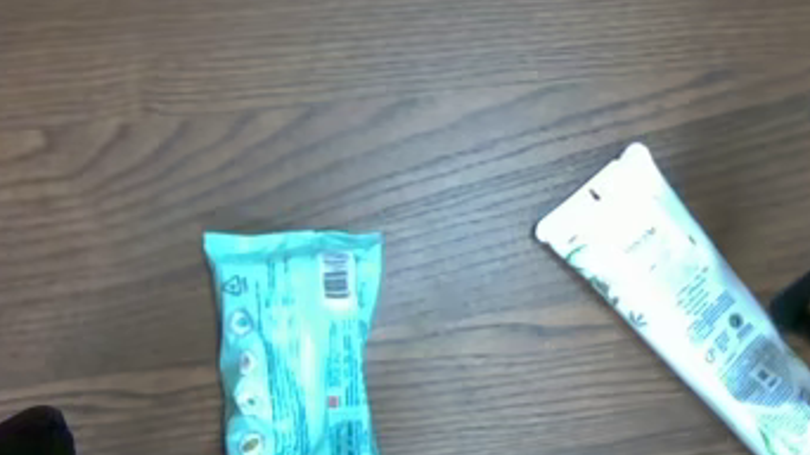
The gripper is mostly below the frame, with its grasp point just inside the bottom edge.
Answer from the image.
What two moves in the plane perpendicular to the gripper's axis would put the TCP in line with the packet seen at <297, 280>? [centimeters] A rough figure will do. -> The in-plane displacement from the gripper axis to the packet seen at <297, 280> amounts to 8 cm left and 13 cm down.
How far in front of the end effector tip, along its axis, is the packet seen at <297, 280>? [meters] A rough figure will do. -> Measured along the approach axis, the fingertips are short of the packet seen at <297, 280> by 0.24 m.
